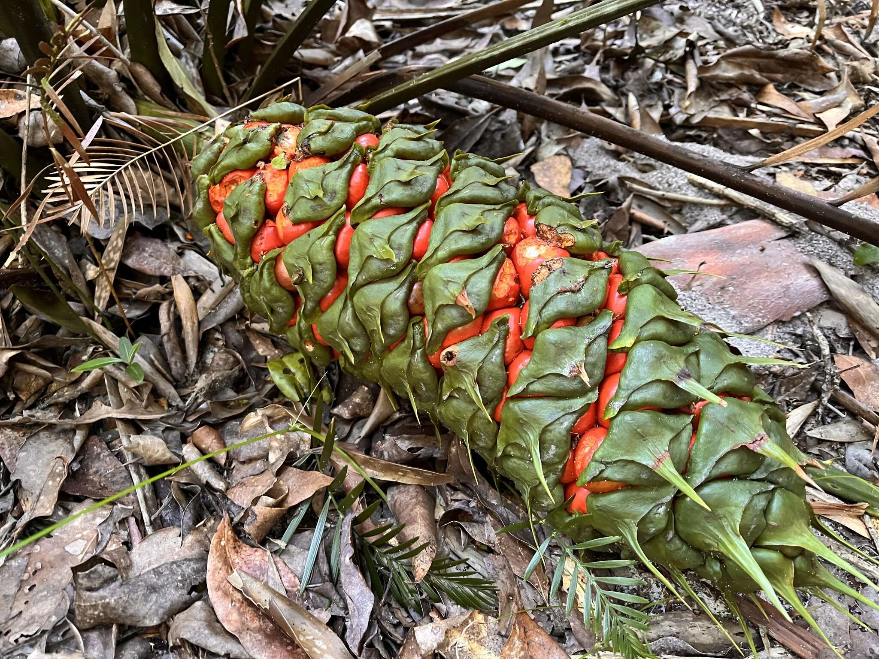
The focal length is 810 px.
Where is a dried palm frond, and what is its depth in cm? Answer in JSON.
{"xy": [119, 176], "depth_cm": 50.6}
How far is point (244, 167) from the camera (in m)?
0.410
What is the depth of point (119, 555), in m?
0.428
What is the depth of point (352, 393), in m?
0.495
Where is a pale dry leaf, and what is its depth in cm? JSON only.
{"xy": [53, 575], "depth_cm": 42.6}
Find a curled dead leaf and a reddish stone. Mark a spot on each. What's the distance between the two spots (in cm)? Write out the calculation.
Curled dead leaf: pixel (388, 468), depth: about 46.4 cm
Reddish stone: pixel (744, 272), depth: about 50.9 cm
Gap across the image: about 24.8 cm
Depth gap = 50.9 - 46.4 = 4.5 cm
Total distance = sqrt(gap across the image^2 + depth gap^2) = sqrt(24.8^2 + 4.5^2) = 25.2 cm
